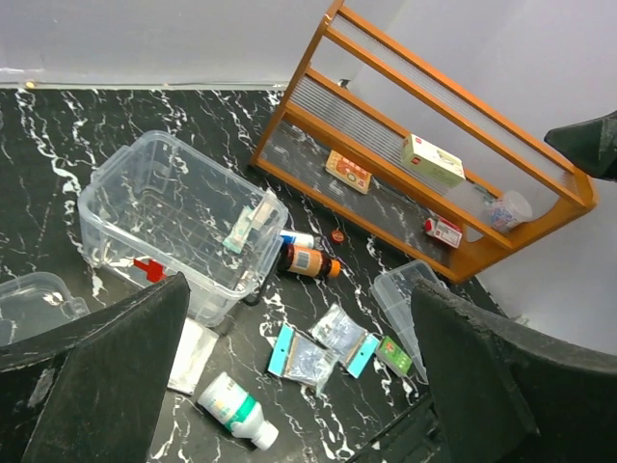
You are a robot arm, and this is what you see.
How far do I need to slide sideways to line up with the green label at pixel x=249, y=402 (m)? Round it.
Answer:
Should be 0.06 m left.
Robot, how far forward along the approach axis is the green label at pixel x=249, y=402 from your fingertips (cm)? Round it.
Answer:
5 cm from the fingertips.
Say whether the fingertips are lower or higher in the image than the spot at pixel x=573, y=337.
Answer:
The fingertips are higher in the image.
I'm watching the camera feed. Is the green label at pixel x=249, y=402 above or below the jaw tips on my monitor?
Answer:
The green label at pixel x=249, y=402 appears below the jaw tips in the photo.
